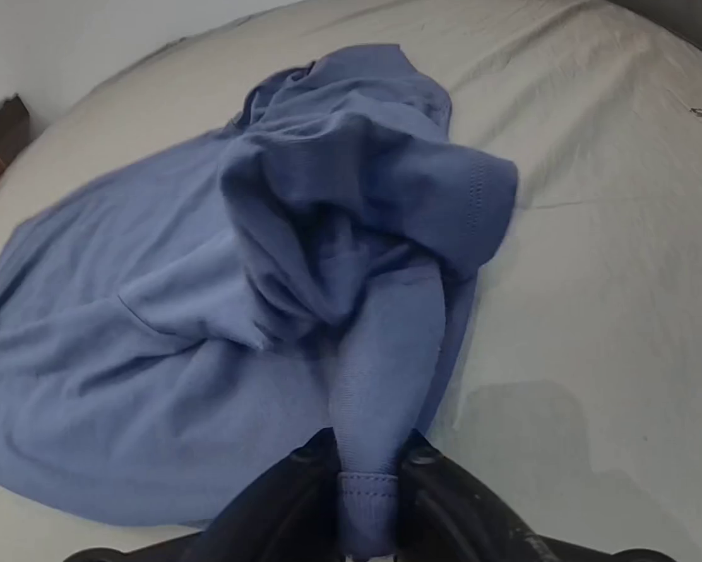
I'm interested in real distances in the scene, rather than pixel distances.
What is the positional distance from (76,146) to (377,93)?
28.32 inches

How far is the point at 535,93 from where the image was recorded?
0.865 feet

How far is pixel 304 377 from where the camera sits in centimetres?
15.3

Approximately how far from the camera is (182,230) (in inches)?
10.11

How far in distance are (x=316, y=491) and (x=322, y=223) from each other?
8.8 centimetres

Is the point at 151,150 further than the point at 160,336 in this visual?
Yes

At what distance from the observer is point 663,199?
165mm

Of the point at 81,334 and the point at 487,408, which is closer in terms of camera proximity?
the point at 487,408

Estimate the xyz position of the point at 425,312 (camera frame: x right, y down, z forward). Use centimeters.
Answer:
(2.6, 1.1, 12.5)

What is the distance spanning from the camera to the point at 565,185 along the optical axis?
0.628ft

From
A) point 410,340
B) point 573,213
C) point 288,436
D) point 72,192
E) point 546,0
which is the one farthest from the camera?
point 546,0

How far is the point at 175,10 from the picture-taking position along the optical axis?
943mm

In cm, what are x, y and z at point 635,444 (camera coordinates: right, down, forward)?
(11.3, 6.7, 10.4)

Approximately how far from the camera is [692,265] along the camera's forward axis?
0.14 metres

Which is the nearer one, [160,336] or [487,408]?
[487,408]

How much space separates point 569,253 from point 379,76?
0.838 ft

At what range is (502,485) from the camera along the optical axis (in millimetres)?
114

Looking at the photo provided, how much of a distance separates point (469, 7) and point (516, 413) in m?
0.68

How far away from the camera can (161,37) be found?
3.349 ft

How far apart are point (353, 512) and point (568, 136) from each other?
270 millimetres

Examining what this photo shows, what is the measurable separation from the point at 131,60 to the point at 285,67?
3.761ft

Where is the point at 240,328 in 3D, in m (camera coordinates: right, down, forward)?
(-0.053, 0.023, 0.167)

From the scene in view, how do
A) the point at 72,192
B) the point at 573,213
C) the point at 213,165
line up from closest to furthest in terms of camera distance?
the point at 573,213
the point at 213,165
the point at 72,192
